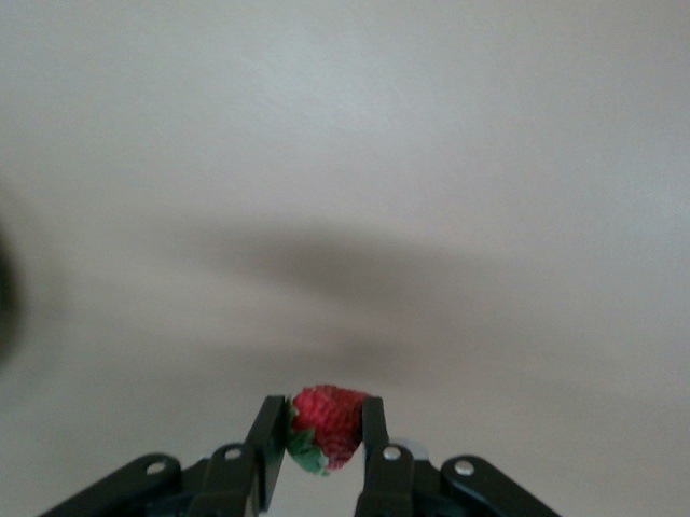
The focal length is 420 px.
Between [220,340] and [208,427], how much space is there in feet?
0.224

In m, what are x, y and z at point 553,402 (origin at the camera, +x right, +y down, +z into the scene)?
(0.151, 0.102, 0.305)

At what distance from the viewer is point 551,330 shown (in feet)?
0.958

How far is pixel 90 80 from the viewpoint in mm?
248

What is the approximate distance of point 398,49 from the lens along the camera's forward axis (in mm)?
248

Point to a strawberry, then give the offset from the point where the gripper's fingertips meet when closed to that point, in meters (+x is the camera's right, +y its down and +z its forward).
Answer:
[326, 427], offset (0.003, -0.005, -0.020)

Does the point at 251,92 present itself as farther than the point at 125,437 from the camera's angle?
No

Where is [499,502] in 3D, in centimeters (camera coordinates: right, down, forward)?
(3.5, 5.5, 9.5)

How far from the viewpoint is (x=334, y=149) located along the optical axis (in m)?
0.261

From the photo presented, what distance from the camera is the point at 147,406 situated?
11.67 inches

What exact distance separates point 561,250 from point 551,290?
28 mm

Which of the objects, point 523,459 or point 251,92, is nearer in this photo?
point 251,92

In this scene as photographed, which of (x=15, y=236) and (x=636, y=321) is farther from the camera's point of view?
(x=636, y=321)

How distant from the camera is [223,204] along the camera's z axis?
26.6 centimetres

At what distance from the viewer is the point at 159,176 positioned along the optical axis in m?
0.261

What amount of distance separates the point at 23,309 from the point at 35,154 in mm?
104

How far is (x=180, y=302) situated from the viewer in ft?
0.919

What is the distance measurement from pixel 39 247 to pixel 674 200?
16.43 inches
